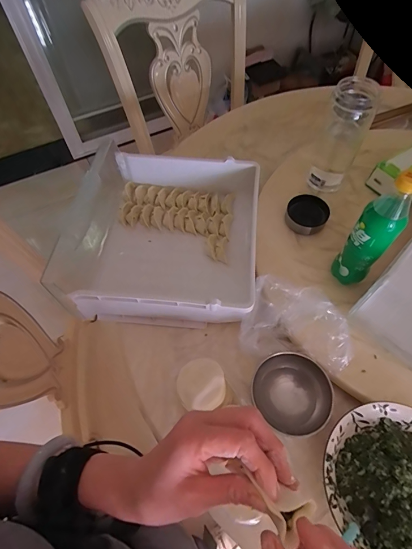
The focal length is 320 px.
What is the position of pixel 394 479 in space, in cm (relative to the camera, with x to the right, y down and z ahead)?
(25.0, 27.1, 42.1)

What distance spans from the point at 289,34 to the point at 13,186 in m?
1.99

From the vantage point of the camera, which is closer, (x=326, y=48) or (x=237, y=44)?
(x=237, y=44)

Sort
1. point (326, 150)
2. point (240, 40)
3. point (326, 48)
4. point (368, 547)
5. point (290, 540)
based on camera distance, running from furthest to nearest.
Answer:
1. point (326, 48)
2. point (240, 40)
3. point (326, 150)
4. point (368, 547)
5. point (290, 540)

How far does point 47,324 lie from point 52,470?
126.8cm

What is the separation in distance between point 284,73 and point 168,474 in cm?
211.4

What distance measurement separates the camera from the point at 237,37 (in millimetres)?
1001

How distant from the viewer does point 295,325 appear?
0.54m

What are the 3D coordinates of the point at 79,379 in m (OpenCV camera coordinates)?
(-0.331, 0.275, 0.832)

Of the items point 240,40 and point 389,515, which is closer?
point 389,515

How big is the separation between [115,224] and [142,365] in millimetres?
335

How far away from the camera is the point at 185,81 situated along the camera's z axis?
1.10m

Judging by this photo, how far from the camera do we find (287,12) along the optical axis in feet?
5.61

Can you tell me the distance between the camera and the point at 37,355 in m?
0.69

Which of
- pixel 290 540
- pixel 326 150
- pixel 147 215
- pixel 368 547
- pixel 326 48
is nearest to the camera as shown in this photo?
pixel 290 540

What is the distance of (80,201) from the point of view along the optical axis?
0.65 m

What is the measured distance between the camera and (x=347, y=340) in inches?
20.05

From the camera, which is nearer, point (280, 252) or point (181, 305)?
point (181, 305)

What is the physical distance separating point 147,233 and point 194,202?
131 millimetres

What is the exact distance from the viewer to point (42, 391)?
0.68 m

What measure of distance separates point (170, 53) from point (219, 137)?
1.229ft

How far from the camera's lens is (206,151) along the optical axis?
0.88 m

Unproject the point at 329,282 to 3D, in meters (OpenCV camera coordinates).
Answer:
(0.237, 0.016, 0.612)
